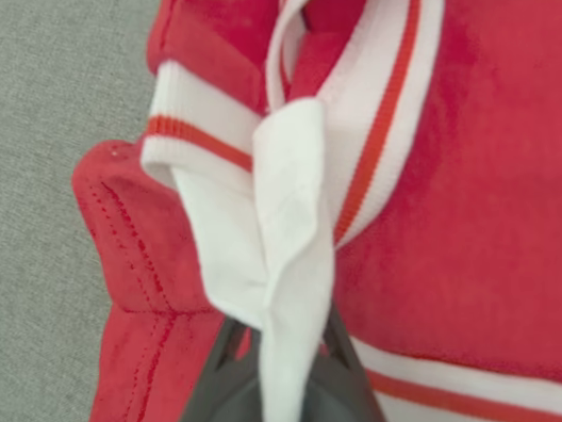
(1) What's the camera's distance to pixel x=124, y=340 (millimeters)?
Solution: 165 mm
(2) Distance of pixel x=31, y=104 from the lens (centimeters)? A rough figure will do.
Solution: 22 cm
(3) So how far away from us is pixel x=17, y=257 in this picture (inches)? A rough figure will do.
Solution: 8 in
